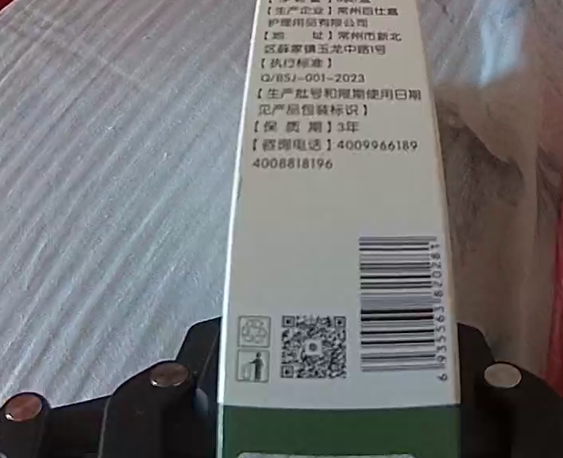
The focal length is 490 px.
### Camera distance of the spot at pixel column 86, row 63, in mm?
Approximately 185 millimeters.

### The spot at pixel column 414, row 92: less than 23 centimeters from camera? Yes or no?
Yes

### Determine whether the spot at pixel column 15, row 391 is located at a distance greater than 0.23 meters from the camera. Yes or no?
No

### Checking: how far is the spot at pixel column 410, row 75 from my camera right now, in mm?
96 millimeters.

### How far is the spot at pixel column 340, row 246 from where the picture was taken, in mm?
Close to 83 millimeters.

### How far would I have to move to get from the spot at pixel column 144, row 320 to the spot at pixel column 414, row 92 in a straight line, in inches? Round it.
Roughly 4 inches in a straight line.

